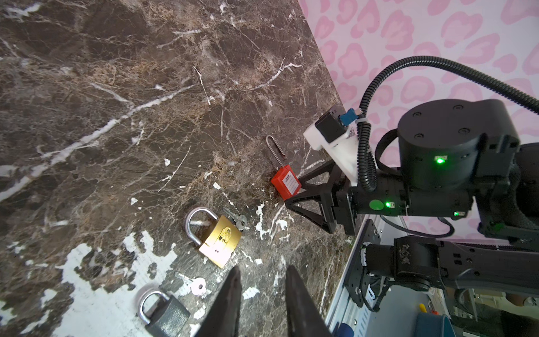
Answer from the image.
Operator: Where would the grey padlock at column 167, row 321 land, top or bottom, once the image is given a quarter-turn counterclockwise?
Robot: Bottom
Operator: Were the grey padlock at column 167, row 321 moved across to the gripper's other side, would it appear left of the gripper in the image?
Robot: No
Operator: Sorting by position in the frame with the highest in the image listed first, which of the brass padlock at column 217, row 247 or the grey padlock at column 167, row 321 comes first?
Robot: The brass padlock
